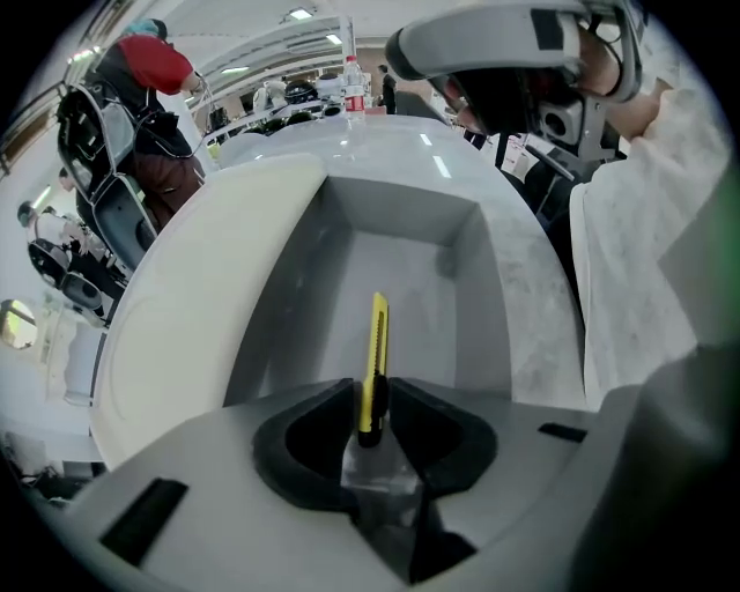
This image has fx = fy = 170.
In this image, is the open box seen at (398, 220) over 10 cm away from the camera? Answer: Yes
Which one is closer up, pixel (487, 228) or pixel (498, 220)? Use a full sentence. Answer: Looking at pixel (487, 228) and pixel (498, 220), the camera sits closer to pixel (487, 228).
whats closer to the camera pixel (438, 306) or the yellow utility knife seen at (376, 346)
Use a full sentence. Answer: Of pixel (438, 306) and the yellow utility knife seen at (376, 346), the one in front from the camera's view is the yellow utility knife seen at (376, 346).
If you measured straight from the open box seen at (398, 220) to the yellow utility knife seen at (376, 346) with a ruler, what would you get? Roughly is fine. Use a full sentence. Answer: The direct distance between the open box seen at (398, 220) and the yellow utility knife seen at (376, 346) works out to 11 cm.
